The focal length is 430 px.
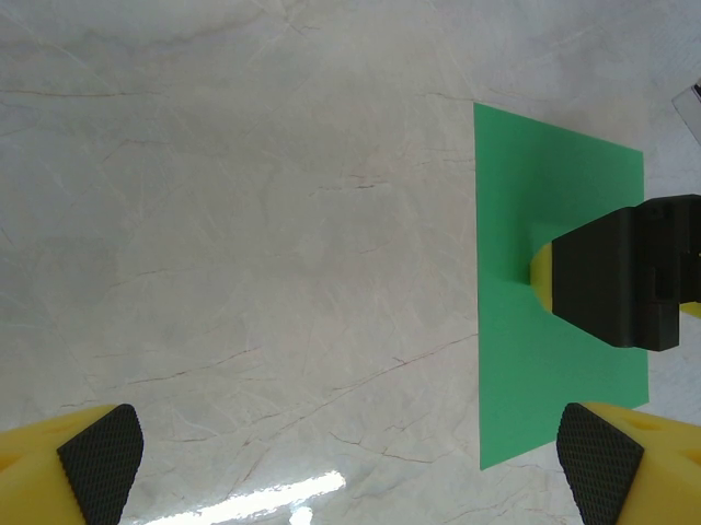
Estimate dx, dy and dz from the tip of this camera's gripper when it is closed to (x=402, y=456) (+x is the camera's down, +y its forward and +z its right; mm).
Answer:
(51, 99, 25)

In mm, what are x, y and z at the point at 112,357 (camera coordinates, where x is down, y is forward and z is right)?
(29, 131, -71)

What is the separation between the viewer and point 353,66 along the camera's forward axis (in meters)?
0.180

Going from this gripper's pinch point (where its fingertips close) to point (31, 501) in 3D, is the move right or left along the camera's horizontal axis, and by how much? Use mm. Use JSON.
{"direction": "left", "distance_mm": 47}

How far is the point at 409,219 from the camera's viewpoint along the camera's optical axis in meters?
0.196

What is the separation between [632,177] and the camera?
1.030 feet

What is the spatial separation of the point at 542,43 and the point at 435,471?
24.8 centimetres

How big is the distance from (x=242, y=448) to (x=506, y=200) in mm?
180

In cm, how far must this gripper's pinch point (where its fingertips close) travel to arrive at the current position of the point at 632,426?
5.4

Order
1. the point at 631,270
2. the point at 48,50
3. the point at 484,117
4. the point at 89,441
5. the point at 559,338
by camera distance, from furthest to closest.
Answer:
the point at 559,338
the point at 484,117
the point at 631,270
the point at 48,50
the point at 89,441

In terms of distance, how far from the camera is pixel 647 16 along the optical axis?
0.331 meters

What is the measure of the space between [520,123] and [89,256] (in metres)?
0.224

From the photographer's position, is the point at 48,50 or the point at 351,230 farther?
the point at 351,230

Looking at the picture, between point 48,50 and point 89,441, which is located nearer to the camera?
point 89,441

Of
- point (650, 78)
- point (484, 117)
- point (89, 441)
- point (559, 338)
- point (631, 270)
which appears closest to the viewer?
point (89, 441)

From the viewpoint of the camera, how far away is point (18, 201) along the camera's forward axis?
0.389 feet

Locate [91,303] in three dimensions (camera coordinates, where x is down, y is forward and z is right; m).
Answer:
(0.012, 0.128, -0.076)

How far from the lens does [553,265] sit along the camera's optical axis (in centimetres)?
21.2

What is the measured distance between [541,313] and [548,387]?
0.045 metres

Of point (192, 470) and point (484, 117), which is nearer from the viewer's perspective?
point (192, 470)

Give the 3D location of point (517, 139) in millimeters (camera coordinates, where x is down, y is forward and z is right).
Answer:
(-70, 240, 97)

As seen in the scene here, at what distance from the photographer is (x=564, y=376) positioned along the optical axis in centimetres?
26.1

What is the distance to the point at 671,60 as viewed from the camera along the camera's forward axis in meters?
0.355

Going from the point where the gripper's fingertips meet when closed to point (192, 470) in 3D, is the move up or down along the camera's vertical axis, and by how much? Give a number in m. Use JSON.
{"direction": "down", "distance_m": 0.034}

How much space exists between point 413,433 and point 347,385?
4.5cm

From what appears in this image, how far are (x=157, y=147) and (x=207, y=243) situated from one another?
3.5cm

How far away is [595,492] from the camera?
8.0 cm
